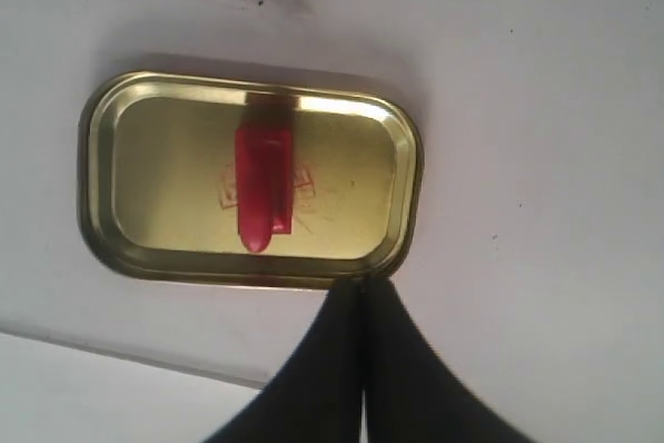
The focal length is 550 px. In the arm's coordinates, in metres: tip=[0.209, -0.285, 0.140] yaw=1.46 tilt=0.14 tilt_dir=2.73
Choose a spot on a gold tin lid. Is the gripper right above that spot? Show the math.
Gold tin lid: pixel (159, 175)
Where the gripper would land: (346, 187)
Offset right in the image ≈ -0.077 m
Offset up in the image ≈ 0.007 m
Image right, in the arm's axes = (cos(yaw), sin(yaw)) = (cos(1.46), sin(1.46)) = (0.111, 0.994)
Image up, in the arm's axes = (-sin(yaw), cos(yaw)) = (-0.994, 0.111)
Move = offset right * image right + offset up * image up = -0.077 * (0.111, 0.994) + 0.007 * (-0.994, 0.111) = (-0.016, -0.076) m
Goal = tip + move = (0.209, -0.285) + (-0.016, -0.076) = (0.193, -0.361) m
Distance to move = sqrt((-0.016)^2 + (-0.076)^2) = 0.078 m
Lined up (within 0.02 m)? 0.078 >= 0.02, so no
